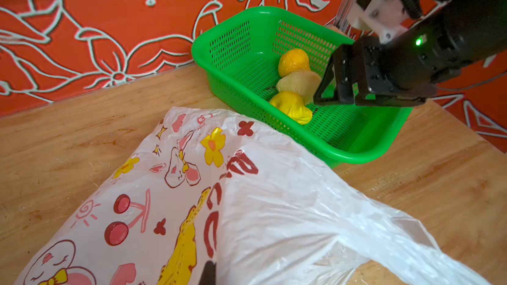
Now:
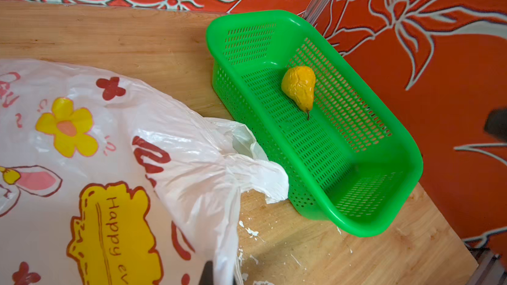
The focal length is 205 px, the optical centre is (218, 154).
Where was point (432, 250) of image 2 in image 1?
out of view
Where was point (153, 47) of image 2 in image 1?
[196, 96]
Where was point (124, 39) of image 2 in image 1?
[173, 97]
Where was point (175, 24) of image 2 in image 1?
hidden
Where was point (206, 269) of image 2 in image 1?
on the gripper
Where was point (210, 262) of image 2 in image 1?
on the gripper
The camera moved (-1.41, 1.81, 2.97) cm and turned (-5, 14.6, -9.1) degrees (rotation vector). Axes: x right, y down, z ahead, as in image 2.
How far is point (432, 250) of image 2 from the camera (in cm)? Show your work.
Same point in image 1: out of view, so can't triangulate
Depth ~ 39.4 cm
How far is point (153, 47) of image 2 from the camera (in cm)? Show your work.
Same point in image 1: (196, 96)
Lens distortion: small, but non-square pixels can throw off triangulation
Depth ~ 40.1 cm
